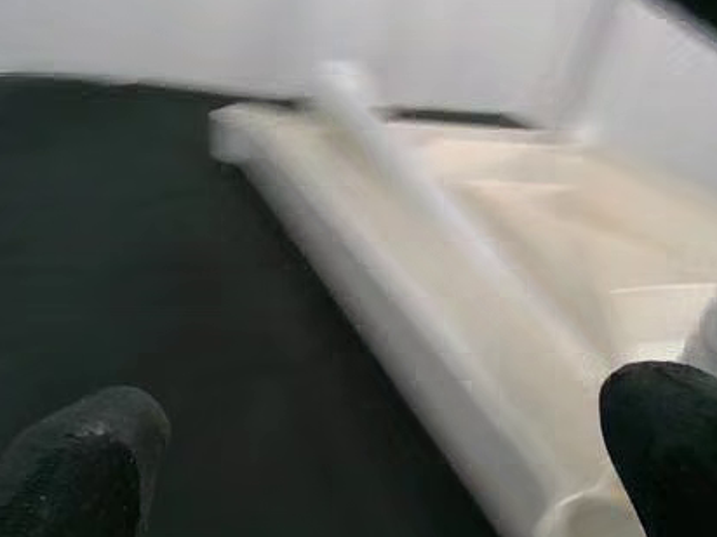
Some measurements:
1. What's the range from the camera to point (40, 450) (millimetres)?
~73 millimetres
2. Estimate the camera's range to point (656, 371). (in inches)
~3.7 inches
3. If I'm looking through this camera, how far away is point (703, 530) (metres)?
~0.075 metres
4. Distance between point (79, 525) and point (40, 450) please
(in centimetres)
~1.0 centimetres
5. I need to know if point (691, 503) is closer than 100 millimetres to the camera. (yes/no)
Yes
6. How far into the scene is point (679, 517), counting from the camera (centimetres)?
~7.9 centimetres
